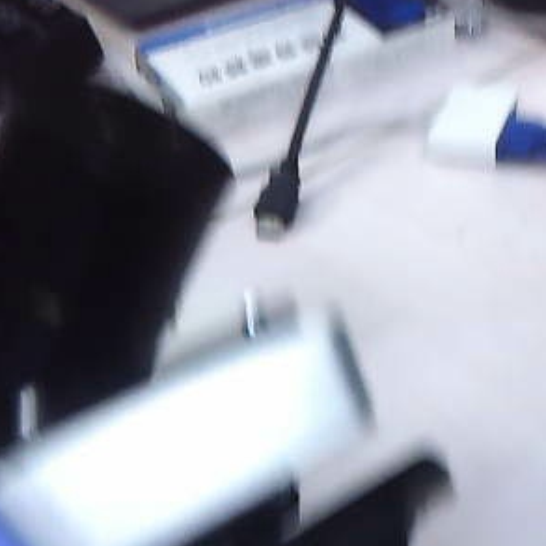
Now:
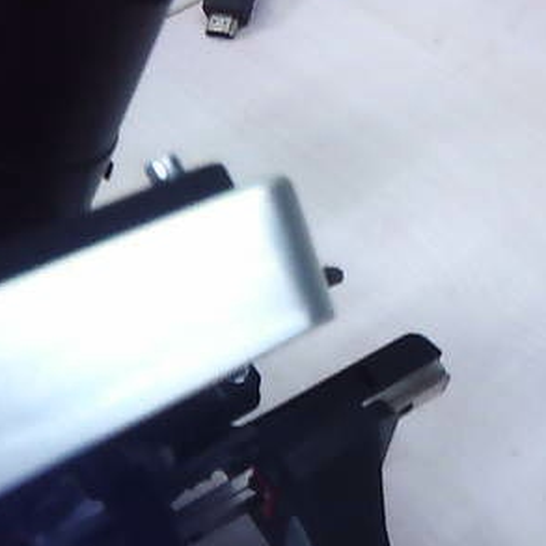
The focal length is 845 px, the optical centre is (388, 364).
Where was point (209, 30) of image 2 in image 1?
[259, 234]
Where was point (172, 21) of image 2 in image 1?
[229, 226]
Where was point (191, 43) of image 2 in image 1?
[240, 240]
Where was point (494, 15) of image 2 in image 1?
[507, 212]
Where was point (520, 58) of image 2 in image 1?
[531, 248]
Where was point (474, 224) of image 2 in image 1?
[492, 395]
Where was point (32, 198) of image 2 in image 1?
moved
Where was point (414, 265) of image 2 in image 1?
[438, 433]
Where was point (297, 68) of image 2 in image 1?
[333, 259]
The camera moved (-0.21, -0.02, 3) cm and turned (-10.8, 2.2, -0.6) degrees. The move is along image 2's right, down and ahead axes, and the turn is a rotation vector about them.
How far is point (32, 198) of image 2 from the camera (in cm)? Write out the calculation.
In image 1: it moved, so can't triangulate
Depth by eye ≈ 16.1 cm
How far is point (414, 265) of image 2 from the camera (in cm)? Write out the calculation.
In image 1: (438, 433)
Lens distortion: small
Without the rotation = (438, 433) rotated by (10.8, -2.2, 0.6) degrees = (406, 274)
Parallax in y = 274 - 265 = 9 px, too small to triangulate
Depth by eye ≈ 30.6 cm
